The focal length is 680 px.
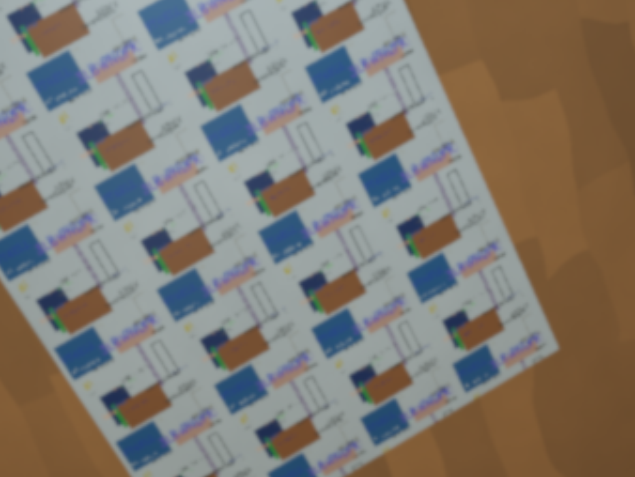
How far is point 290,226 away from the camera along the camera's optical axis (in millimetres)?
307

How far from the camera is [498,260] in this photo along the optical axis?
0.33m

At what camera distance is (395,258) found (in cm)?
32.1

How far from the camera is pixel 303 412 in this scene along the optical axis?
1.043ft

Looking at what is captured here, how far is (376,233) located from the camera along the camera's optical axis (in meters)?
0.32

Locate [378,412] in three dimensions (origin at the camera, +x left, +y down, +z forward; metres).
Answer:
(-0.029, 0.085, 0.327)

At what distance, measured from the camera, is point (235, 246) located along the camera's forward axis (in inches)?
11.87

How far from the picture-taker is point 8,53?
270mm

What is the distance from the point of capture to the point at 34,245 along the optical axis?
0.28 m

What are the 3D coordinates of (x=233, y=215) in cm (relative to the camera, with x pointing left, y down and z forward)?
(3.7, -1.0, 30.0)

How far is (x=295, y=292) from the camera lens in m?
0.31
